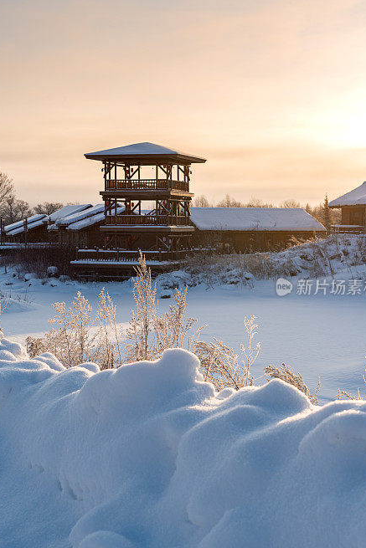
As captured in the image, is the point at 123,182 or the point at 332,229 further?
the point at 332,229

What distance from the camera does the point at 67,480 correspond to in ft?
8.58

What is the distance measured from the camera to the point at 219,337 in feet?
37.3

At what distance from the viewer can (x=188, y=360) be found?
9.28 feet

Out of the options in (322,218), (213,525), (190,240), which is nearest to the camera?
(213,525)

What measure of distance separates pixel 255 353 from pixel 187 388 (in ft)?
24.0

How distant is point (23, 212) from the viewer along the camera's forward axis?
242 feet

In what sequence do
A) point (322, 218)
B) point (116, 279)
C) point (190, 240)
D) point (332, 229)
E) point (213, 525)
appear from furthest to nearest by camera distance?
point (322, 218)
point (332, 229)
point (190, 240)
point (116, 279)
point (213, 525)

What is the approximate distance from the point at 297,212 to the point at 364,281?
23989mm

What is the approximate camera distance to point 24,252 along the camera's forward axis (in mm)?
33745

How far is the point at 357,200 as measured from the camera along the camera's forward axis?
39.4 meters

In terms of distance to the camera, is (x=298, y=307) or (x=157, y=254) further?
(x=157, y=254)

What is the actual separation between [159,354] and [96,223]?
103 feet

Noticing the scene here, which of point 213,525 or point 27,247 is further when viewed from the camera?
point 27,247

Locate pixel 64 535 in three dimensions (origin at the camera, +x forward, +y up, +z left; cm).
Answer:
(241, -124, 56)

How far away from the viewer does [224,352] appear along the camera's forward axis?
551cm

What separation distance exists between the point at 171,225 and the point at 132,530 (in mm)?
25629

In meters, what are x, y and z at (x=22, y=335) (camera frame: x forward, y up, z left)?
(11.73, -1.39, 3.66)

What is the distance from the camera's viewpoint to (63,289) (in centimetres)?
2351

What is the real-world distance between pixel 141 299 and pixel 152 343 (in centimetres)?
70

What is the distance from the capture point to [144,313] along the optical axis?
21.6 ft

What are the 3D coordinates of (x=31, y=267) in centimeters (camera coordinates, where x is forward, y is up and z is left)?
(2902, 37, 852)

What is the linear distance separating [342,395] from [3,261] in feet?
99.6
